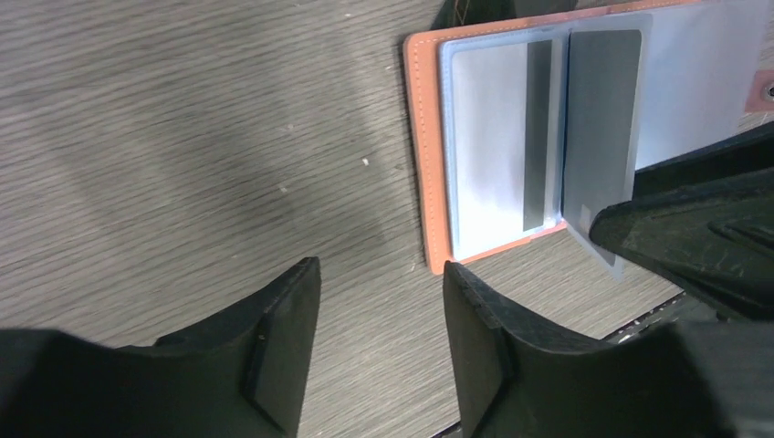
Query: Find the left/right offset of the small salmon-tan leather-look card holder at (559, 99) relative to the tips of the gripper. (in millimetres) Return JSON. Positive means right.
Result: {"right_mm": 80}
Query: Measured only along the gripper's pointing direction, how far away from the fingertips is the small salmon-tan leather-look card holder at (559, 99)? (in millimetres) Return JSON.
Result: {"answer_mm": 70}
